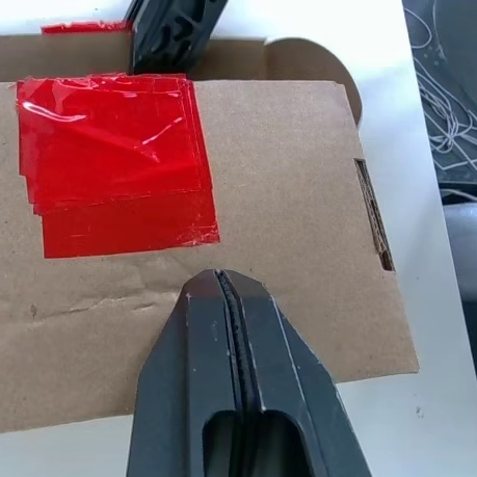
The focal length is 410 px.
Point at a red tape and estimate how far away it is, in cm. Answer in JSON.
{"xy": [114, 161], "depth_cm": 10.6}
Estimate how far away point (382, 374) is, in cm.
10.3
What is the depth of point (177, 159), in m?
0.109
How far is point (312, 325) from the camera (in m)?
0.102
